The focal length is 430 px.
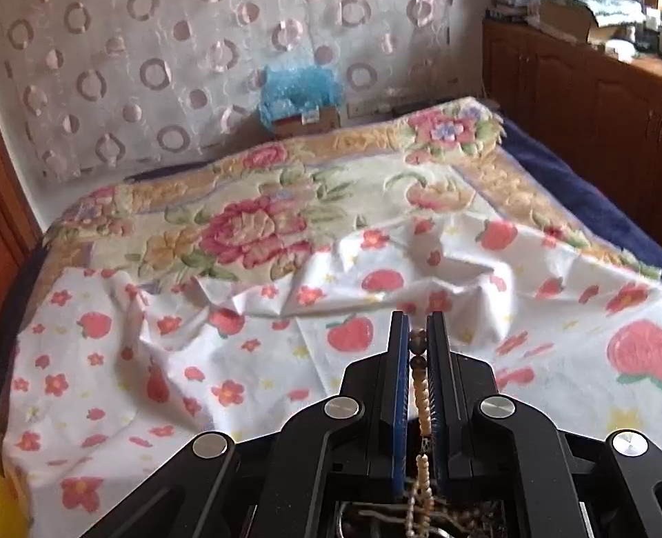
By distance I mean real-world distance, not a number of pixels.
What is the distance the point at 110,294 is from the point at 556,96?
1.745 meters

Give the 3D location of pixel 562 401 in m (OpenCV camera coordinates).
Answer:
(0.175, 0.110, 0.287)

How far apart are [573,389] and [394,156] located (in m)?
0.982

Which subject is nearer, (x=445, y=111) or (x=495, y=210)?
(x=495, y=210)

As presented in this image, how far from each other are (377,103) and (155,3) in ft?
3.798

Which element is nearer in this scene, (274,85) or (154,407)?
(154,407)

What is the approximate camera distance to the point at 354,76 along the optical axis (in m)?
1.855

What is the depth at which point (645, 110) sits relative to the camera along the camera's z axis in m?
1.055

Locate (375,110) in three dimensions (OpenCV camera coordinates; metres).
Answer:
(0.198, -0.759, 1.929)

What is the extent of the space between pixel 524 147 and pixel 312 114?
94.9 centimetres

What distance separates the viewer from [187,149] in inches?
74.43

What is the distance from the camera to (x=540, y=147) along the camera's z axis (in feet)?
3.570

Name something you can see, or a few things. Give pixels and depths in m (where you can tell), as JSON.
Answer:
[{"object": "floral blanket", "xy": [280, 219], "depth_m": 1.036}, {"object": "pale beaded necklace", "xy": [418, 383]}]

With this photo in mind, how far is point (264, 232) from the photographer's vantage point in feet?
3.289

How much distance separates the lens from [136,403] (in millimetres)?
656

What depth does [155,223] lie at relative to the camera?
3.615 feet

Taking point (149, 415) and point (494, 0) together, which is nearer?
point (149, 415)

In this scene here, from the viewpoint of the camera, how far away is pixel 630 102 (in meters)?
1.110
